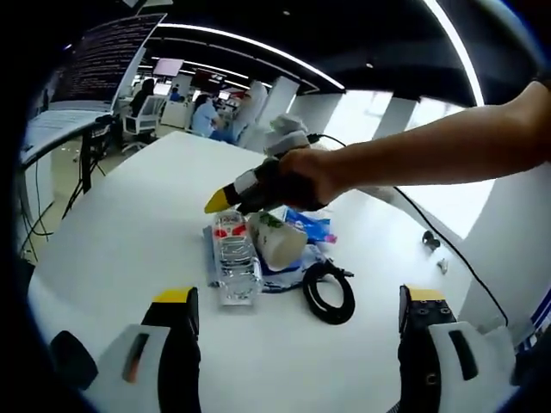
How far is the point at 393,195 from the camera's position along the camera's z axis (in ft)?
8.45

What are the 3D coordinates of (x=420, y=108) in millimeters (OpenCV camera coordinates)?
(2241, -1811, 2216)

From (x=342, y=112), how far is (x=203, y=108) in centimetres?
346.7

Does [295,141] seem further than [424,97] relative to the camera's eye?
No

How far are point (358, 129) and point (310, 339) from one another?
161.65 inches

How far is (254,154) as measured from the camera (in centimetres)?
97.8

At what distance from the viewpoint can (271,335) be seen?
17.9 centimetres

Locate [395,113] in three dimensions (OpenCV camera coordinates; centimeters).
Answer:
(192.4, -185.2, 264.1)

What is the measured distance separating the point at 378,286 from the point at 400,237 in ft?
1.81

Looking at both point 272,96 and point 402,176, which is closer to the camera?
point 402,176

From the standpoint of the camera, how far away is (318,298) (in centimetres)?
24.8

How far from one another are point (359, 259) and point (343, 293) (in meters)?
0.17

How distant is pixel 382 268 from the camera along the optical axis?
1.432 ft

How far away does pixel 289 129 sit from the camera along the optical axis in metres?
0.25

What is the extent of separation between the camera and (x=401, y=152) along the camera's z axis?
0.571 feet

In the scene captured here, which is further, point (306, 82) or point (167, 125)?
point (306, 82)

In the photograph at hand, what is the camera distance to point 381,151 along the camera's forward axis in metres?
0.19
